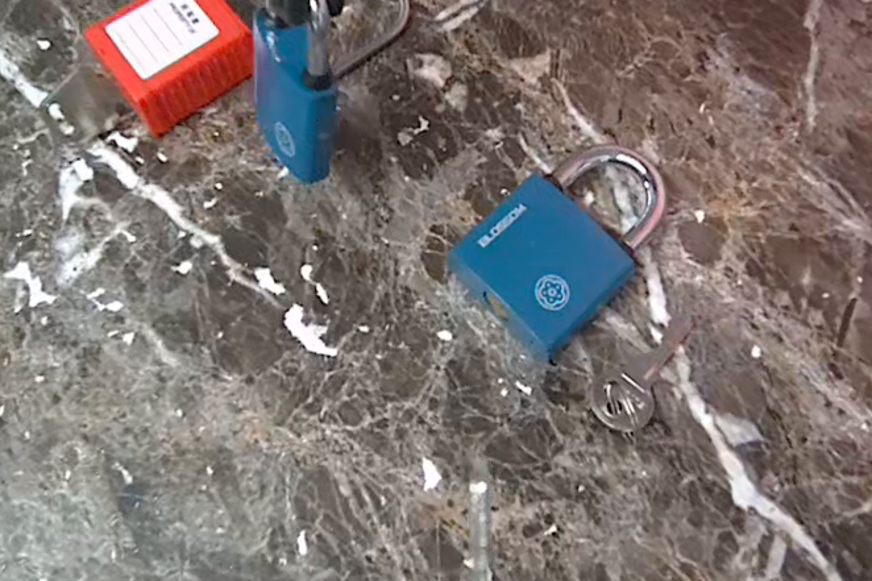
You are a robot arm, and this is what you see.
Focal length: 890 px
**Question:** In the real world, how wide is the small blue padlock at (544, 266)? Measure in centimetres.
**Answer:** Around 4 centimetres

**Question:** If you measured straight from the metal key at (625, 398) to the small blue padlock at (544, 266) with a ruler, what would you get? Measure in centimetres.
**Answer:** Around 4 centimetres

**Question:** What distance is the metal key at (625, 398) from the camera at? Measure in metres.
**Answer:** Around 0.26 metres

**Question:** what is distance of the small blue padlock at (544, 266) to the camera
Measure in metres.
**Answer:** Around 0.27 metres

